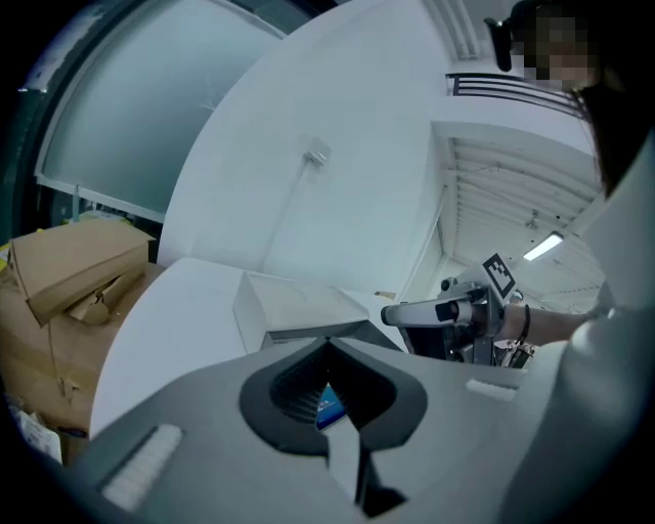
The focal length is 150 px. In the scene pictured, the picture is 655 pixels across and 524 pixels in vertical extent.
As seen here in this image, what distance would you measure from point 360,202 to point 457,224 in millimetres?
3399

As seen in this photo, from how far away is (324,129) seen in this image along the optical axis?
1.609ft

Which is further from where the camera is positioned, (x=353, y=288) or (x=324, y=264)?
(x=353, y=288)

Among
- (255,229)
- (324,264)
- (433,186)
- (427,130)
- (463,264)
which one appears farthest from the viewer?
(463,264)

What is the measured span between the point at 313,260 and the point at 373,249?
1.627ft

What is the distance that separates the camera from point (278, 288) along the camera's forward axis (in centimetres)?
27.4

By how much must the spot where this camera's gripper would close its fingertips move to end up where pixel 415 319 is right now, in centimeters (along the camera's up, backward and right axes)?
(-1.1, -3.8, 8.7)

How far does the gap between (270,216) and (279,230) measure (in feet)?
0.21

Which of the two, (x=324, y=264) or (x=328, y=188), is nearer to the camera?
(x=328, y=188)

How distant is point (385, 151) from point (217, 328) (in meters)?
1.04

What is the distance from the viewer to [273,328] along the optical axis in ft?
0.57

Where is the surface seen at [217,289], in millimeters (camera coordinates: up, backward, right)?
(-64, -301, -247)

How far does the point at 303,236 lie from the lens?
24.83 inches

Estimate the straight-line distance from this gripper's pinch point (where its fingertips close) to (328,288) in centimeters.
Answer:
27.9

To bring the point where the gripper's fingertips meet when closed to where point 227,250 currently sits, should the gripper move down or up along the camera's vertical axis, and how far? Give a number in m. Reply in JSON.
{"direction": "up", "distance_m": 0.087}

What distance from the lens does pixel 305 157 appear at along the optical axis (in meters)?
0.50

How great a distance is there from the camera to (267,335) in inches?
6.54

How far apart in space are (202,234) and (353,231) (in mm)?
683

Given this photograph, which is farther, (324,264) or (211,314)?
(324,264)

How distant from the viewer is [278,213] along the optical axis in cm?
52.5

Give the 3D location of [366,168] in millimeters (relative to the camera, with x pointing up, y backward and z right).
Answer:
(470, -705, 200)

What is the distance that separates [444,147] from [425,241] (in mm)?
1148

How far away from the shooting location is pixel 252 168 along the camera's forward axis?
0.41m

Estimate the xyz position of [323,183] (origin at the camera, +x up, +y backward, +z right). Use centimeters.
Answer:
(31.6, -59.5, -1.5)

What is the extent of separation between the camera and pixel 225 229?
1.393 ft

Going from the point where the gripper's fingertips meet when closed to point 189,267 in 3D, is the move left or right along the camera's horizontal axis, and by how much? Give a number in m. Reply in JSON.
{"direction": "left", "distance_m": 0.355}

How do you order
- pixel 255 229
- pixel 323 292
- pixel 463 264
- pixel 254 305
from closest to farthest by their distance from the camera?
pixel 254 305 < pixel 323 292 < pixel 255 229 < pixel 463 264
